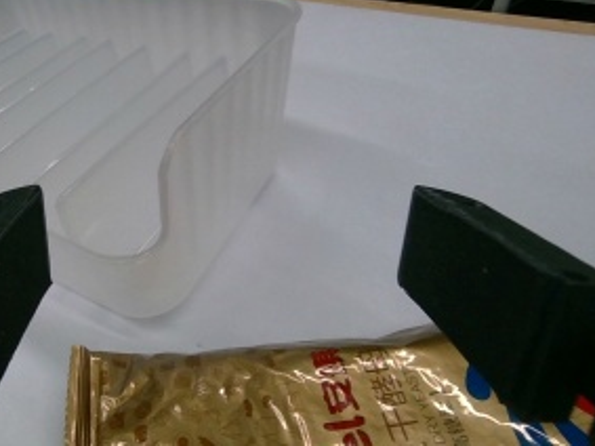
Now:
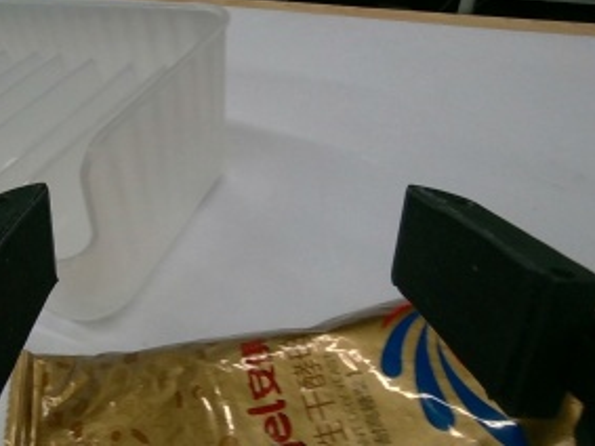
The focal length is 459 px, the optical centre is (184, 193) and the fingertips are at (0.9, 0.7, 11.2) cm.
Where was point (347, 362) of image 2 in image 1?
[429, 380]
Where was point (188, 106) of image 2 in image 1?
[256, 102]
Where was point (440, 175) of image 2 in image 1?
[501, 182]
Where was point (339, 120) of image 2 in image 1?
[392, 121]
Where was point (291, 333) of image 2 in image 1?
[363, 344]
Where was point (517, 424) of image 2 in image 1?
out of view
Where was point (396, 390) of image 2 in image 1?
[485, 414]
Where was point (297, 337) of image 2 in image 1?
[372, 350]
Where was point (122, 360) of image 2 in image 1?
[185, 363]
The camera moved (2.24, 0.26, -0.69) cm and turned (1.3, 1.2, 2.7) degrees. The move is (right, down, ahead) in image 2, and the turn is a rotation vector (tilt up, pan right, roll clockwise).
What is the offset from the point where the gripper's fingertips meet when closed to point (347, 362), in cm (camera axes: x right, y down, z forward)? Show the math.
Same point in image 1: (429, 380)
Lens distortion: small
With the camera's turn undone = (429, 380) rotated by (-1.3, -1.2, -2.7) degrees = (428, 379)
Parallax in x = 428 - 347 = 81 px
Pixels from centre = 428 - 184 = 244 px
Depth = (focal length * move right - pixels from centre * move ahead) / parallax = (459 * 2.24 - 244 * (-0.69)) / 81 = (1028.16 - (-168.36)) / 81 = 1196.52 / 81 = 14.8 cm
Right of the camera = (x - centre x) * depth / focal length = (347 - 184) * 14.8 / 459 = 5.3 cm
Down from the camera = (y - centre y) * depth / focal length = (362 - 193) * 14.8 / 459 = 5.4 cm
Offset = (right, down, depth) - fingertips = (5.3, 5.4, 14.8) - (0.9, 0.7, 11.2) = (4.4, 4.7, 3.6) cm
Between the fingers? no
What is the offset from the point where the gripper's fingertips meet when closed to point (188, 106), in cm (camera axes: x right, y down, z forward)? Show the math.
Same point in image 1: (256, 102)
Lens distortion: small
With the camera's turn undone = (256, 102) rotated by (-1.3, -1.2, -2.7) degrees = (242, 110)
Parallax in x = 242 - 188 = 54 px
Pixels from centre = 242 - 184 = 58 px
Depth = (focal length * move right - pixels from centre * move ahead) / parallax = (459 * 2.24 - 58 * (-0.69)) / 54 = (1028.16 - (-40.02)) / 54 = 1068.18 / 54 = 19.8 cm
Right of the camera = (x - centre x) * depth / focal length = (188 - 184) * 19.8 / 459 = 0.2 cm
Down from the camera = (y - centre y) * depth / focal length = (106 - 193) * 19.8 / 459 = -3.8 cm
Offset = (right, down, depth) - fingertips = (0.2, -3.8, 19.8) - (0.9, 0.7, 11.2) = (-0.7, -4.5, 8.6) cm
Between the fingers? no
